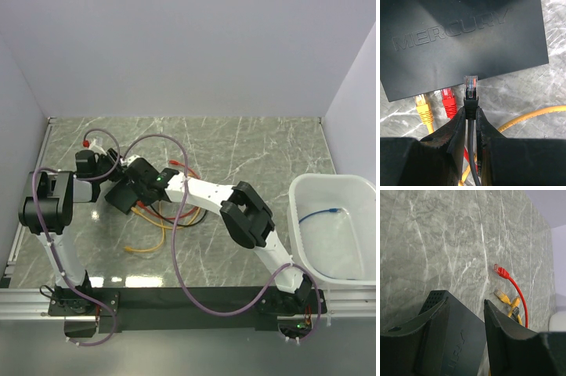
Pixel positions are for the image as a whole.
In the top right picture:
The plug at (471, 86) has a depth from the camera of 136 mm.
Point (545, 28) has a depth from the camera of 155 mm.
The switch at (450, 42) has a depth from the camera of 136 mm.
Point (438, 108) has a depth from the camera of 179 mm.
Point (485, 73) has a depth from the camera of 143 mm.
